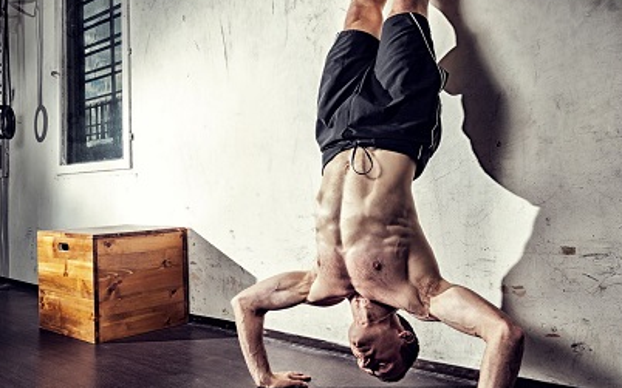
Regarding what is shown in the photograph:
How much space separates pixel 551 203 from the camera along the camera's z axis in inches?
93.9

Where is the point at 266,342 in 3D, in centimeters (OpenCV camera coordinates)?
(-23, 78, 338)

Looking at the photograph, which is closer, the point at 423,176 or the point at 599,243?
the point at 599,243

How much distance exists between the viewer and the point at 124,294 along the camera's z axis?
11.6 ft

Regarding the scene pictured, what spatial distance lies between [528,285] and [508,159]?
49 cm

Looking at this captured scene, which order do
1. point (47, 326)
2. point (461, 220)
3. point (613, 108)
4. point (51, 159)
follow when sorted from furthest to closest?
1. point (51, 159)
2. point (47, 326)
3. point (461, 220)
4. point (613, 108)

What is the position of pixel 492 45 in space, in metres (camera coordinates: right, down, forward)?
(0.72, -0.59, 2.52)

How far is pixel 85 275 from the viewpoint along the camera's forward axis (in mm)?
3427

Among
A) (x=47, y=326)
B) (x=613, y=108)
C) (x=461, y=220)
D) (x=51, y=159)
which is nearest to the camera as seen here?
(x=613, y=108)

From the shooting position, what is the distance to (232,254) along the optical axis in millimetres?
3663

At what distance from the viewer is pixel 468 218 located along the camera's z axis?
2628mm

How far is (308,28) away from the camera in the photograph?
319cm

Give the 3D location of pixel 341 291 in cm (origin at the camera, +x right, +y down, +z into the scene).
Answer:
(11, 35, 233)

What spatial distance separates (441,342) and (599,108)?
1143mm

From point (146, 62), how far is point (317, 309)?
2.18 meters

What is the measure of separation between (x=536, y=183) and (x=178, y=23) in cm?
256

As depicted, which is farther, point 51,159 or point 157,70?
point 51,159

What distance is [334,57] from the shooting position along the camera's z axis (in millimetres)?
2527

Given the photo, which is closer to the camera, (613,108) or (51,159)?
(613,108)

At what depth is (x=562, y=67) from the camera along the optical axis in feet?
7.67

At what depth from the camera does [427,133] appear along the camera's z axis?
2.32 metres

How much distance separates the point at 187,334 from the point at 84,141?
2191 mm

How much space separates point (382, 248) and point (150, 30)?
2.76 metres
